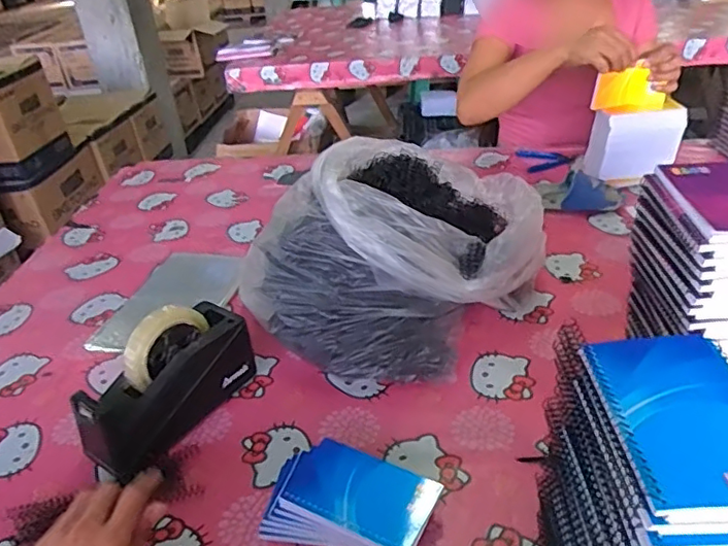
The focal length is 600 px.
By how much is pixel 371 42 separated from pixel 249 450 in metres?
2.48

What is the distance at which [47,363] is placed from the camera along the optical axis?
2.748ft

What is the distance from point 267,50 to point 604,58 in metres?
1.87

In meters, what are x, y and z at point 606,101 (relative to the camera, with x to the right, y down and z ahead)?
(0.449, -0.317, 1.104)

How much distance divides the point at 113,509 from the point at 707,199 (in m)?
0.55

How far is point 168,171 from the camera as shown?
144.9cm

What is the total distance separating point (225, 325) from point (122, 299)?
0.34 m

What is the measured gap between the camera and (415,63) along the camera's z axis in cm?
226.7

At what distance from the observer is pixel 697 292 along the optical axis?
460 mm

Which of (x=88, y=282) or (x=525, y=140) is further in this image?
(x=525, y=140)

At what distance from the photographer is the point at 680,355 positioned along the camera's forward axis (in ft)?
1.29

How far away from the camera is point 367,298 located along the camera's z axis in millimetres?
720

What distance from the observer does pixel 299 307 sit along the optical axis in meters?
0.73

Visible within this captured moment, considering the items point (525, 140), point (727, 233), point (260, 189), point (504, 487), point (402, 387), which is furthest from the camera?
point (525, 140)

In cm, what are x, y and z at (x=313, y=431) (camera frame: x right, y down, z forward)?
(-5.8, 18.3, 69.0)

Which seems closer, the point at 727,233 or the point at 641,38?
the point at 727,233

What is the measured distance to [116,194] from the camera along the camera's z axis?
1.37 m

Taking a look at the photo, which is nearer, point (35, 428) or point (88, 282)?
point (35, 428)

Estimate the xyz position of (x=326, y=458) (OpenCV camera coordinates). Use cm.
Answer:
(-3.8, 18.9, 60.5)

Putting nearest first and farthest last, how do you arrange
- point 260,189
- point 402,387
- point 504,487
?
point 504,487, point 402,387, point 260,189

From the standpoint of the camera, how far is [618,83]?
1086mm

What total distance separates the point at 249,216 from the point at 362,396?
57.7 cm

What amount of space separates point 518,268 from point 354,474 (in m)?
0.35
